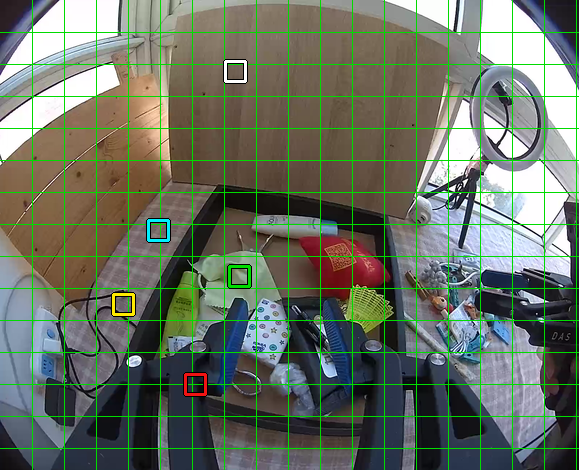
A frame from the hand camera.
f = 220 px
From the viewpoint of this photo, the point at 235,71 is 12.4 inches away.
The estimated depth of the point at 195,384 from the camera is 2.2 inches.
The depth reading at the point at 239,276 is 11.3 inches.
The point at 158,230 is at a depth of 14.6 inches.
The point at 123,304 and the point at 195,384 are 12.2 inches apart.
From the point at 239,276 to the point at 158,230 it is 8.2 inches.
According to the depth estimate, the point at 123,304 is 10.5 inches from the camera.
